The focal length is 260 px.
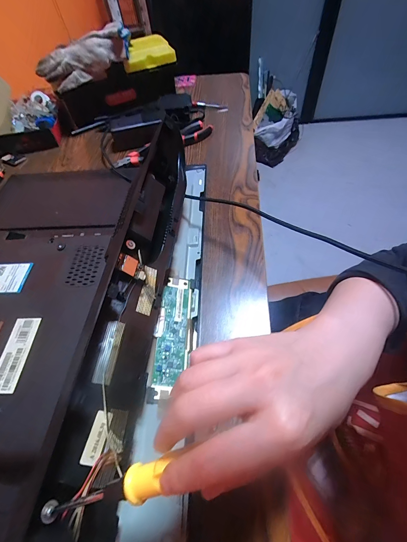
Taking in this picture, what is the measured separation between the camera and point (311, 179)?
1465 mm

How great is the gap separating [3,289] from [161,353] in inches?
8.32

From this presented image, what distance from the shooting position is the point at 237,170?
547 millimetres

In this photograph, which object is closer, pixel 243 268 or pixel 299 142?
pixel 243 268

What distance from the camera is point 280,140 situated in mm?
1568

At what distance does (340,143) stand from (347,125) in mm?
130

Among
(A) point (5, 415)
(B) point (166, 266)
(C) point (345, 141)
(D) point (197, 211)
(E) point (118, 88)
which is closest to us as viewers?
(A) point (5, 415)

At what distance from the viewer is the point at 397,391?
11.00 inches

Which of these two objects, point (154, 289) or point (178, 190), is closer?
point (154, 289)

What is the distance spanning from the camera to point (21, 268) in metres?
0.344

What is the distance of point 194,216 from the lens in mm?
450

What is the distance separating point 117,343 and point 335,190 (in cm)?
153.6

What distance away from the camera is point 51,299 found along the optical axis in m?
0.312

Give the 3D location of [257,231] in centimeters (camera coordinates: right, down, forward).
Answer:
(9.0, -6.7, 44.7)

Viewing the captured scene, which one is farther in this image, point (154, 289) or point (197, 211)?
point (197, 211)

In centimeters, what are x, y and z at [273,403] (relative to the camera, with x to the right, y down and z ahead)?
(3.3, 6.3, 12.5)

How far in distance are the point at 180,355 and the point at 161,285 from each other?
0.087 metres

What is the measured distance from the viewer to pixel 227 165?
0.560 m

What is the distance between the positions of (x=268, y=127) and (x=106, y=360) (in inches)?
62.10

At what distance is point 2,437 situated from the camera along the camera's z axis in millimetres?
238

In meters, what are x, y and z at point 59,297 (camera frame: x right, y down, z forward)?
(-0.170, 0.032, 0.313)

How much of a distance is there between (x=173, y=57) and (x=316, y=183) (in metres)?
1.096

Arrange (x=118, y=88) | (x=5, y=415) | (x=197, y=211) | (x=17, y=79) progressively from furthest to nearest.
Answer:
1. (x=17, y=79)
2. (x=118, y=88)
3. (x=197, y=211)
4. (x=5, y=415)
